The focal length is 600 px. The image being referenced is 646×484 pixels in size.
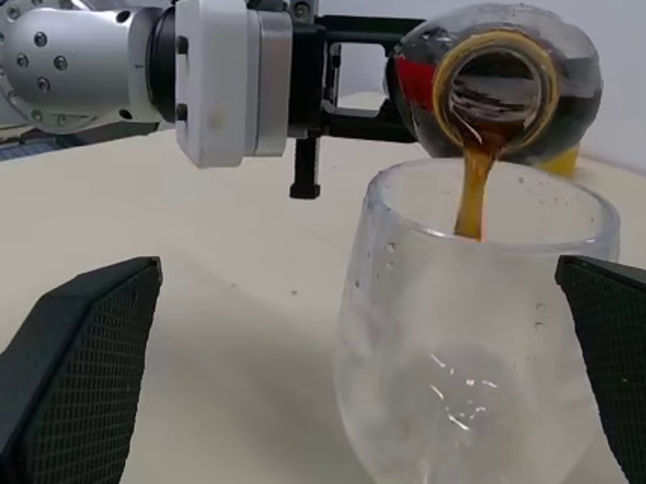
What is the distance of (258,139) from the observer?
210 mm

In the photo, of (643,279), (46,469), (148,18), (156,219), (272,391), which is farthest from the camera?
(156,219)

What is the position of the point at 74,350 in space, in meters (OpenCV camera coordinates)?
(-0.029, 0.013, 0.068)

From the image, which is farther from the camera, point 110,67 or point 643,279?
point 110,67

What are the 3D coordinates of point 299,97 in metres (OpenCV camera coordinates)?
(-0.008, -0.052, 0.212)

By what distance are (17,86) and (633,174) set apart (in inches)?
25.39

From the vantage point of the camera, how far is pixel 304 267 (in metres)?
0.455

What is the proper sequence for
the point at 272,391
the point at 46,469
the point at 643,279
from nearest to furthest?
the point at 46,469 → the point at 643,279 → the point at 272,391

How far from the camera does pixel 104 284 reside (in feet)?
0.266

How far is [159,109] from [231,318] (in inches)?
7.46

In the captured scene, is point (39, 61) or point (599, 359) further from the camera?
point (39, 61)

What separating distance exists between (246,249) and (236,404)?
17.9cm

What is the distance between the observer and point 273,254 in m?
0.470

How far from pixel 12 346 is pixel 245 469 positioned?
0.763ft

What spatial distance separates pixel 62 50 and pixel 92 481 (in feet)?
0.638

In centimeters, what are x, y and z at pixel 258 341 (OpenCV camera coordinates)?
(-4.0, 6.2, 36.9)

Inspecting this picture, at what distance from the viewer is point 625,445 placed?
3.42 inches

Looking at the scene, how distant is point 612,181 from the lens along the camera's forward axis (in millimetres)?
641

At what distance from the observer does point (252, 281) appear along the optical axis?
0.433 m

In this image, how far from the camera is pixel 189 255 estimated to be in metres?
0.464

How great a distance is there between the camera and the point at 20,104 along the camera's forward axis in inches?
9.08

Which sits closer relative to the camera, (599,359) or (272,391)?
(599,359)

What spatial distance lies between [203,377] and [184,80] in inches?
7.53
